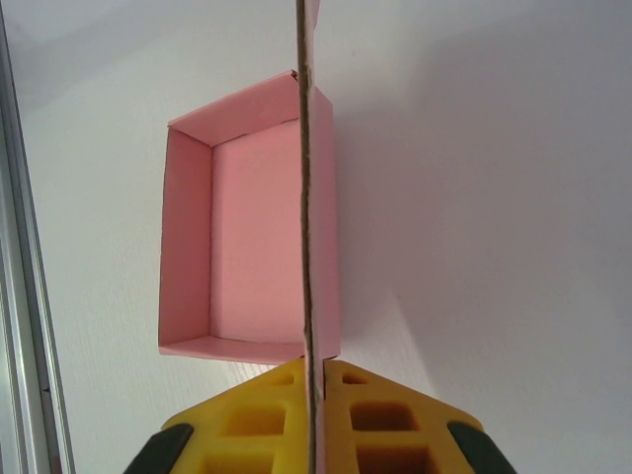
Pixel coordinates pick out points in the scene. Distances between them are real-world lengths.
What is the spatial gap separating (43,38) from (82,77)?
84mm

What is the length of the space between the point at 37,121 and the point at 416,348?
39.7 cm

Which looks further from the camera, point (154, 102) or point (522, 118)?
point (154, 102)

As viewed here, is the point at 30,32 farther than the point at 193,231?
Yes

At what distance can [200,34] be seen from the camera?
305mm

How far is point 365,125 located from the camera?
0.792 feet

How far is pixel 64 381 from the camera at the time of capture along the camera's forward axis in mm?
303

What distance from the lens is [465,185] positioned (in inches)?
8.41

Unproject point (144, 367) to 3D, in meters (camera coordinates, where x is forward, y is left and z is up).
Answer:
(0.276, 0.125, -0.095)

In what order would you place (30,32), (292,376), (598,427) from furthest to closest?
1. (30,32)
2. (598,427)
3. (292,376)

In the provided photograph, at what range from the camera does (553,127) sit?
0.20 m

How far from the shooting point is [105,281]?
0.993 ft

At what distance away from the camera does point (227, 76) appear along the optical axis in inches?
11.34

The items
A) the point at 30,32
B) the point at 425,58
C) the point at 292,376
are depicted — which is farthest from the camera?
the point at 30,32

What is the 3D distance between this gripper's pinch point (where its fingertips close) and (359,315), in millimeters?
133

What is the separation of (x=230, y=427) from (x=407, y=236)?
0.558 ft

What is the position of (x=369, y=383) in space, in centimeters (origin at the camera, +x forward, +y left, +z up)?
(7.9, -1.1, -3.0)

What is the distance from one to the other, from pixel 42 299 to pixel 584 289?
0.40 metres

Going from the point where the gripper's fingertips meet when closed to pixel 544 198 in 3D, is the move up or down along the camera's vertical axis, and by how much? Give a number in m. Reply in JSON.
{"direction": "up", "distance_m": 0.055}

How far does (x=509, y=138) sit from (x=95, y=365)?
0.33 metres

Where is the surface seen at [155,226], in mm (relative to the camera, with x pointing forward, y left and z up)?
(291, 123, 7)

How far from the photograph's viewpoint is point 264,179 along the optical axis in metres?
0.23

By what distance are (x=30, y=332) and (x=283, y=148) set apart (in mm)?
288

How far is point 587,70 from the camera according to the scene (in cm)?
20.0

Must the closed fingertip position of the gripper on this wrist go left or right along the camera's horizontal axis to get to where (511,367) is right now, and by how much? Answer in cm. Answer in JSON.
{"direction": "right", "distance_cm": 9.6}

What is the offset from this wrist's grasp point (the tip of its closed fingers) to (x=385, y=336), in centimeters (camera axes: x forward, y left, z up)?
(12.3, -3.7, -2.1)

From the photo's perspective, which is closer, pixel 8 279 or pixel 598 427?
pixel 598 427
